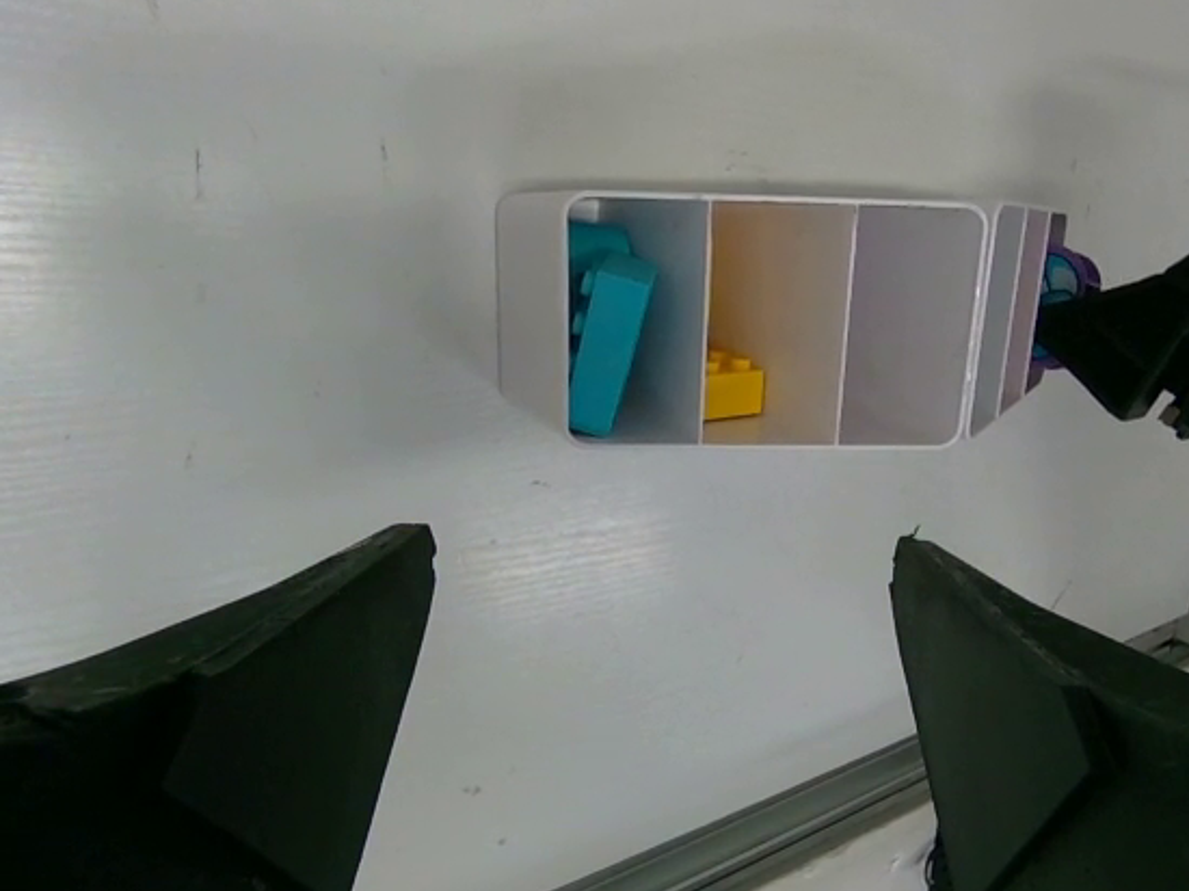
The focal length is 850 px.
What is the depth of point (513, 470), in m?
0.389
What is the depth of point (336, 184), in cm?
31.8
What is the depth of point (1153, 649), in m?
0.811
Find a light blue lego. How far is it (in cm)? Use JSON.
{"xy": [612, 295], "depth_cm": 30.5}
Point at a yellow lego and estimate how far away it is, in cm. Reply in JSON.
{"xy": [731, 377], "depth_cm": 35.9}
